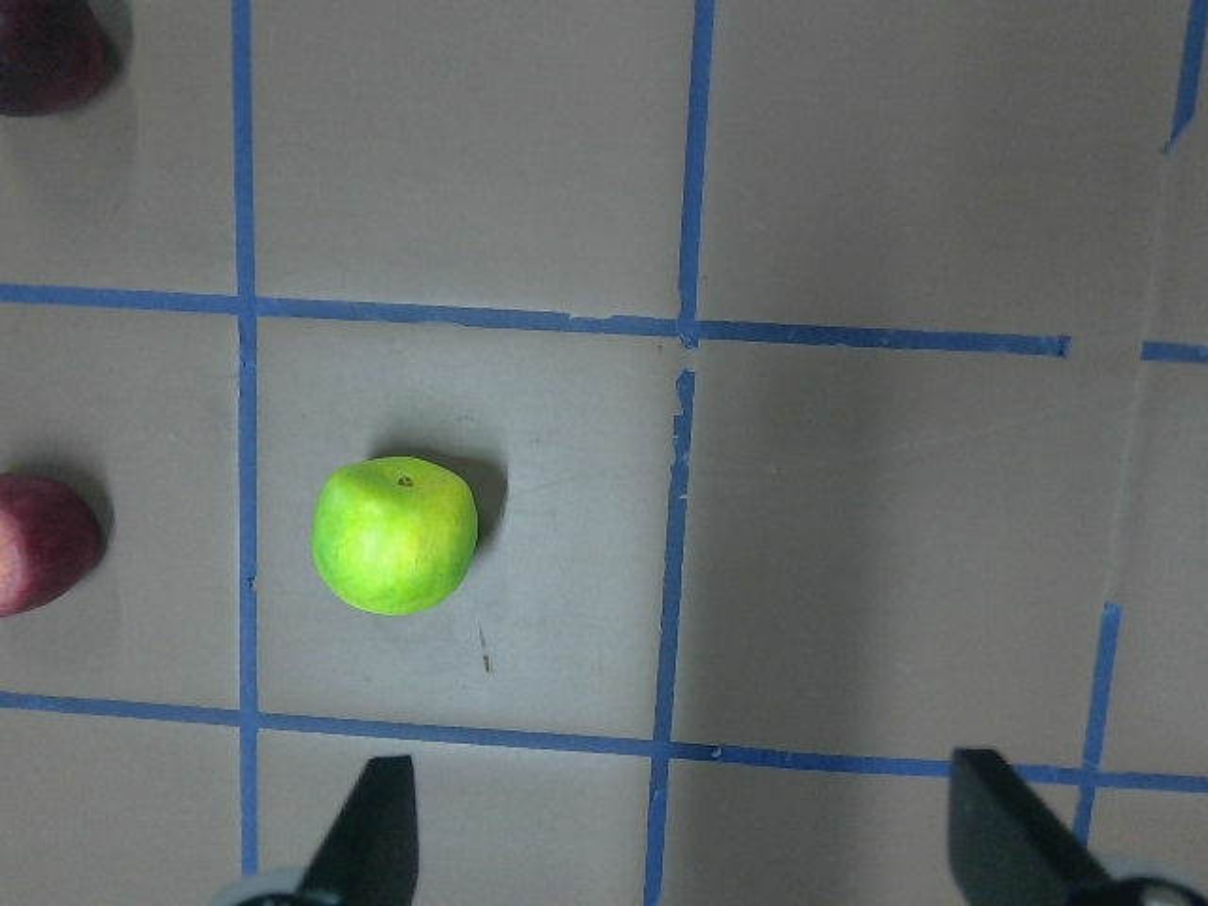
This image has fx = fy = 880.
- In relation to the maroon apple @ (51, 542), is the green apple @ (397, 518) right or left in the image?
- right
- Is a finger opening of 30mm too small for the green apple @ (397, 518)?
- yes
